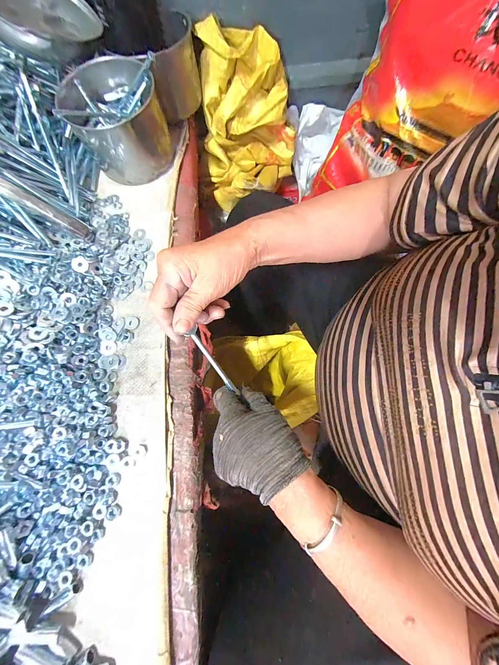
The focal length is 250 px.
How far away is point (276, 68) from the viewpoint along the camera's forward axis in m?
0.408

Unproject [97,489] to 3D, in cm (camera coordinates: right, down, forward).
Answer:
(-16.9, 17.5, 27.8)

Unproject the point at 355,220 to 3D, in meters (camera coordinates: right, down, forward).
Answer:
(0.122, -0.129, 0.288)

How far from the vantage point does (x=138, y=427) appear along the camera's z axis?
0.993ft

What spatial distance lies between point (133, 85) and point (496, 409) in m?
0.573

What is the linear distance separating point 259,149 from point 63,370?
51.8cm

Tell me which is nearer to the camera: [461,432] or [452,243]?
[461,432]

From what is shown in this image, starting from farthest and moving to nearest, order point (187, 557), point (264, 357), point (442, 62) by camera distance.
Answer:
point (264, 357), point (442, 62), point (187, 557)

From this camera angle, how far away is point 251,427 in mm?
252

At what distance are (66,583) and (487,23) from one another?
735mm

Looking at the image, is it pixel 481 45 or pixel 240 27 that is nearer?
pixel 481 45

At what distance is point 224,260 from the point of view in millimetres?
238

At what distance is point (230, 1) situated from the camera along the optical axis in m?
0.393

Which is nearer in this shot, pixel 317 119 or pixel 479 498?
pixel 479 498

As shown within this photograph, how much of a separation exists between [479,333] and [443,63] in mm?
356

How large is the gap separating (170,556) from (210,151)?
2.063 ft

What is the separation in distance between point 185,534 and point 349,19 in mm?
841

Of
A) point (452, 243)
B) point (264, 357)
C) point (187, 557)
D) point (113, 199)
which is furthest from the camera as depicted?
point (264, 357)

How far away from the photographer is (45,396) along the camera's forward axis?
293 mm

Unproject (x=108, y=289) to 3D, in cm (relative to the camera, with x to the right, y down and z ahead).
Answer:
(-19.8, -6.1, 35.1)

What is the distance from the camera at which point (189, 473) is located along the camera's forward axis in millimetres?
291

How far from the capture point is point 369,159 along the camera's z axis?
404mm

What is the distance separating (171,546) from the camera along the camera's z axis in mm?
267
